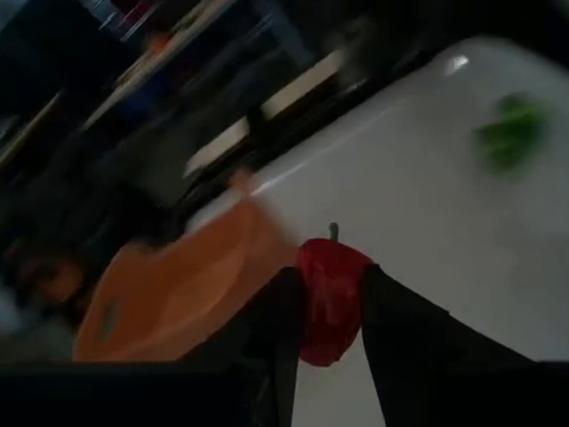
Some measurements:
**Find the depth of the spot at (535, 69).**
approx. 0.301 m

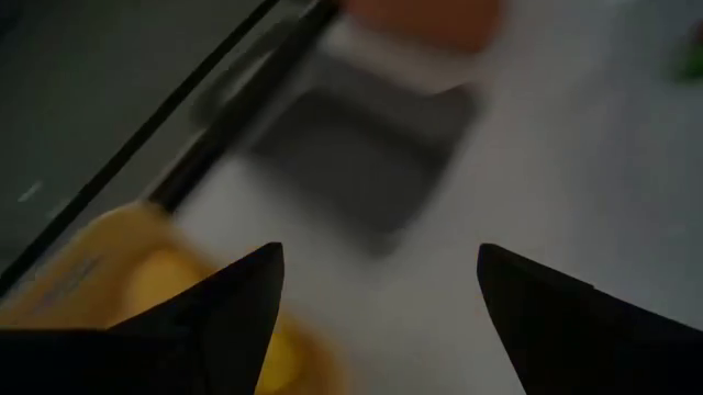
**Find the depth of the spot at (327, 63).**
approx. 0.413 m

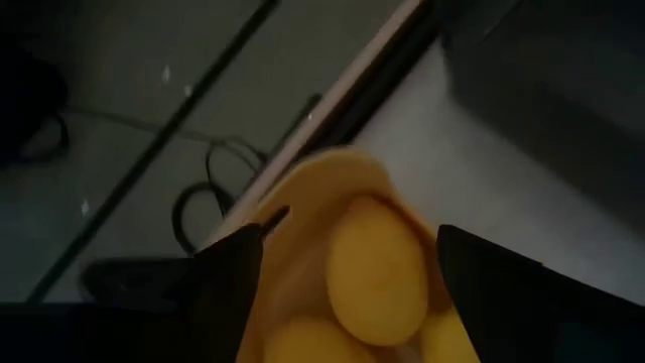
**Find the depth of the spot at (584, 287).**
approx. 0.065 m

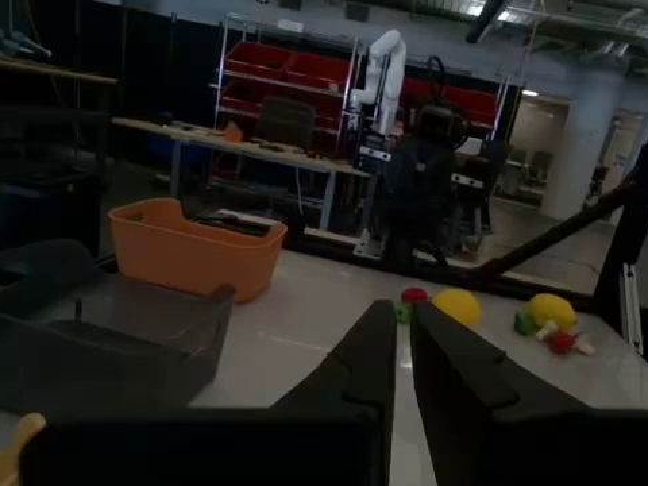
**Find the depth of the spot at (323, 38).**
approx. 3.588 m

